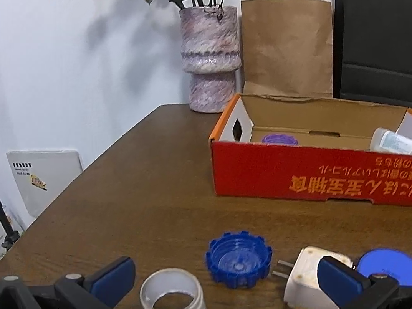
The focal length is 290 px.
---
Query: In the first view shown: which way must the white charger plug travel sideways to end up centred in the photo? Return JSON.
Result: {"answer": "left"}
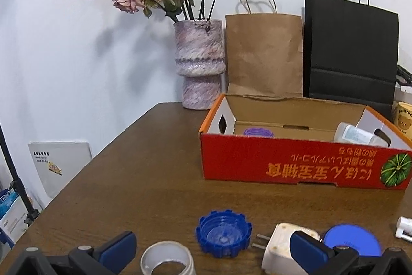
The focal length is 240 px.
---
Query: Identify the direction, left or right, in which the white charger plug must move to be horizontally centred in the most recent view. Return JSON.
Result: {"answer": "left"}
